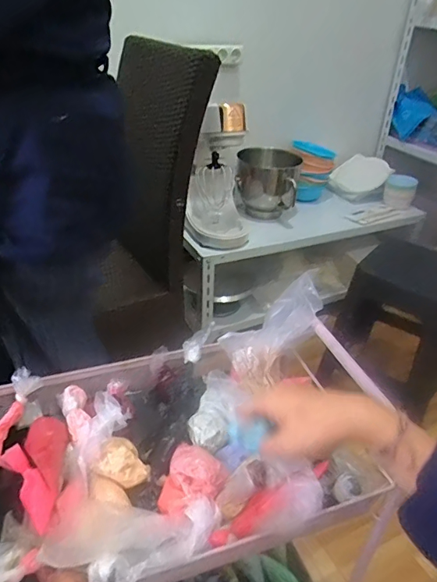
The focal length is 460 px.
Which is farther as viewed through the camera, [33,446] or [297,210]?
[297,210]

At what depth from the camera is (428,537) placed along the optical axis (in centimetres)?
37.5

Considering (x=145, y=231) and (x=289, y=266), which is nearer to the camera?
(x=145, y=231)

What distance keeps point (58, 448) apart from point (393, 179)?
5.727 feet

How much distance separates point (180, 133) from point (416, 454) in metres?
0.853

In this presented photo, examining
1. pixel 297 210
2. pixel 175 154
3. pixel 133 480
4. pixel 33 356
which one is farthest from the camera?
pixel 297 210

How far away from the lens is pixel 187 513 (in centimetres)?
41.9

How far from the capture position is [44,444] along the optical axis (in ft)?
1.615

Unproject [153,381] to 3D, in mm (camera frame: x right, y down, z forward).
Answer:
(-86, 120, 607)

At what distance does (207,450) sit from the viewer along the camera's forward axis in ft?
1.686

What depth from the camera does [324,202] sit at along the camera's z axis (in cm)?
175.6

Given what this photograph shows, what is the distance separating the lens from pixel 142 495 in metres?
0.486

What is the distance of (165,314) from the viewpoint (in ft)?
3.813

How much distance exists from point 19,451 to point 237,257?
3.659 feet

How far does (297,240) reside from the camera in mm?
1663

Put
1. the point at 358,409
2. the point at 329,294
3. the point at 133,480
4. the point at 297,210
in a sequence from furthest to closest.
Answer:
the point at 329,294
the point at 297,210
the point at 133,480
the point at 358,409

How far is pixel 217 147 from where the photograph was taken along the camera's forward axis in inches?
53.66

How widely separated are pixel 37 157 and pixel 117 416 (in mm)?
375

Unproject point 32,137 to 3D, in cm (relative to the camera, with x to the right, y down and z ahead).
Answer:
(-25.4, -20.9, 62.8)

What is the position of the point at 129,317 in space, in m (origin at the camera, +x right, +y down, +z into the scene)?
(-0.214, 0.065, 1.103)

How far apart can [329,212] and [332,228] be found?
0.201ft

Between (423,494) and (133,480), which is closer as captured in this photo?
(423,494)

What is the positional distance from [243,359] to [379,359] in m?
1.291
